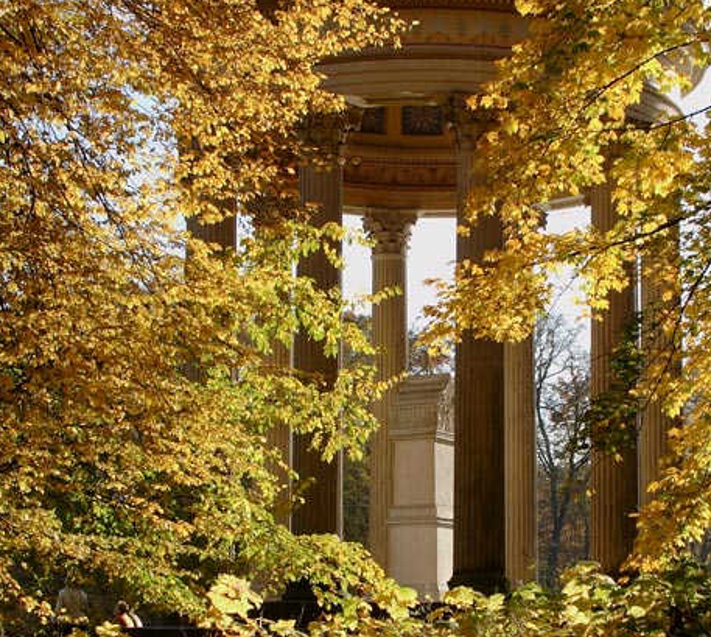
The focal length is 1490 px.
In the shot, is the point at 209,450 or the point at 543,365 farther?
the point at 543,365

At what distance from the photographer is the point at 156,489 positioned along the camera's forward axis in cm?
1897

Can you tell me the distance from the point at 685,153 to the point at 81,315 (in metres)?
7.28

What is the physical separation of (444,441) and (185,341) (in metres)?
29.9

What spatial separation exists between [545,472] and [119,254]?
64.2 metres

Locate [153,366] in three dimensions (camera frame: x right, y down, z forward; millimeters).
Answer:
(-2304, 546, 17134)

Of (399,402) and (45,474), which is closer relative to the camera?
(45,474)

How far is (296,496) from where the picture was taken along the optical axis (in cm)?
2457

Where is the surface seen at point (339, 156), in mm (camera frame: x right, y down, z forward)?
(-430, -4470, 40960)

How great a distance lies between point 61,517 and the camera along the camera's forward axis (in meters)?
22.6

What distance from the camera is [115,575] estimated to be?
19680 mm

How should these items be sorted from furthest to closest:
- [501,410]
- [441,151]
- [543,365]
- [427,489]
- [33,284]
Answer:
[543,365]
[441,151]
[427,489]
[501,410]
[33,284]

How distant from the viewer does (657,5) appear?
17.0 m

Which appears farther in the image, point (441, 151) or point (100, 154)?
point (441, 151)

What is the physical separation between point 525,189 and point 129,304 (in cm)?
512

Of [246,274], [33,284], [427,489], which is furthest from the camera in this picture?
[427,489]

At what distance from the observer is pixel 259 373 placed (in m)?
22.7

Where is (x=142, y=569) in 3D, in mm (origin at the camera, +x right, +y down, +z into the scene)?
(-2748, 3230, 19534)

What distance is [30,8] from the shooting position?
16.2 meters

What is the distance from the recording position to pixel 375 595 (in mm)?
22003

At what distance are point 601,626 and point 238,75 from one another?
804 centimetres

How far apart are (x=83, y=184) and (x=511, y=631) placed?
7.97m

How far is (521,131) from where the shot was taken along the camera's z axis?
1848 centimetres
